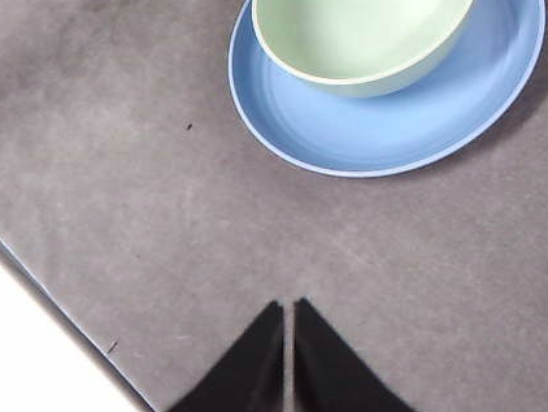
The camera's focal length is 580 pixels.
- Let me know the depth of point (53, 104).
- roughly 0.479 m
- Hey, which is nearer the camera, point (130, 55) or point (269, 111)?
- point (269, 111)
- Tell me how far into the scene point (368, 150) sits, measured from the camera.
- roughly 0.366 m
- Need depth of point (322, 230) from the camera.
- roughly 0.363 m
- Distance from point (456, 60) to point (269, 111)?
- roughly 0.125 m
- How far away from the viewer does point (365, 169) sit?
- roughly 0.350 m
- So how far is point (368, 150) from point (53, 104)?
- roughly 0.268 m
- What distance separates point (456, 60) from the camera?
- roughly 0.364 m
